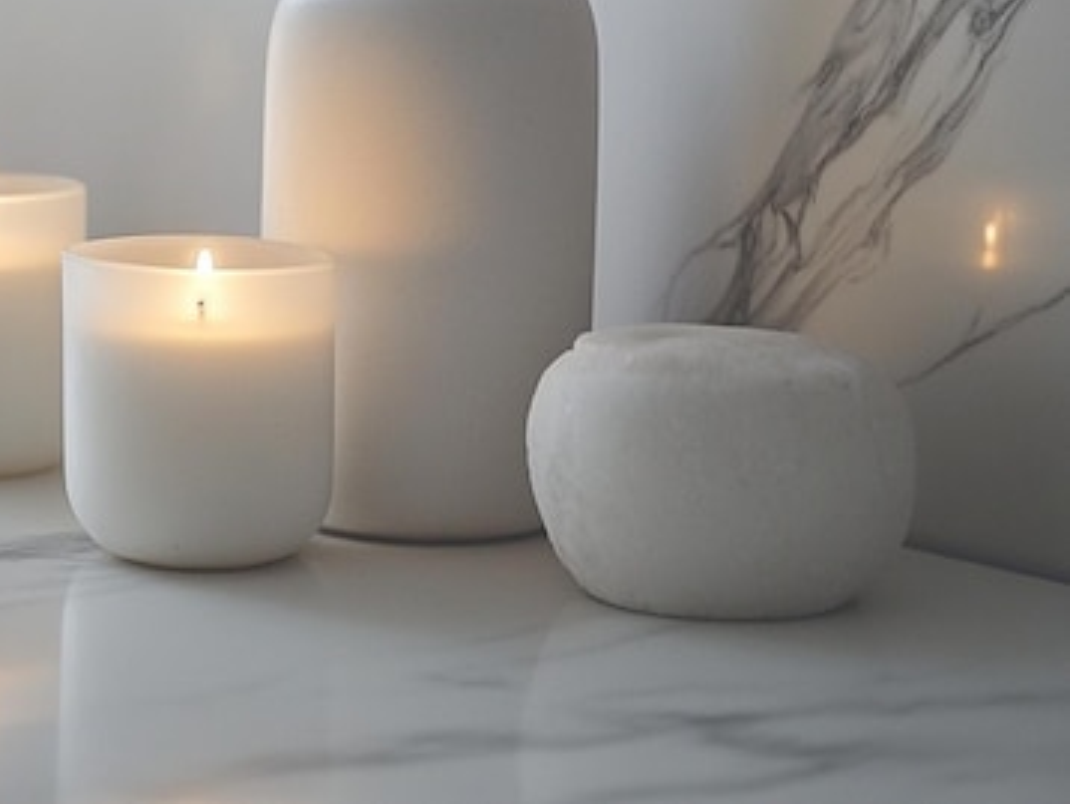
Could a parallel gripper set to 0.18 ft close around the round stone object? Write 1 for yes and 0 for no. 0
